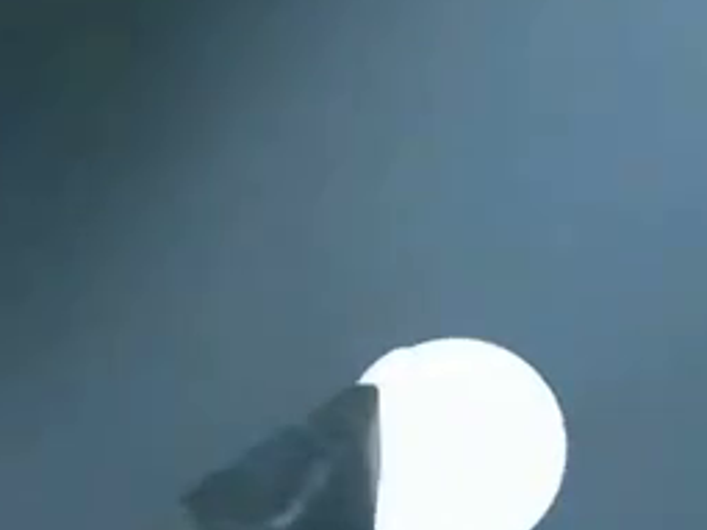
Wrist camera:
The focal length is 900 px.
The z-distance from the camera to point (359, 359) is 250 millimeters.
The range from the camera to point (162, 251) is 255 millimeters.
Taking depth into account, point (359, 359) and point (528, 206) are 66 millimeters apart.
The Euclidean distance from point (34, 387) to point (566, 56) measures 178 millimeters.
From the lens, point (528, 206) is about 260 millimeters away.
distance from point (162, 251) to point (636, 187) is roughly 138 millimeters
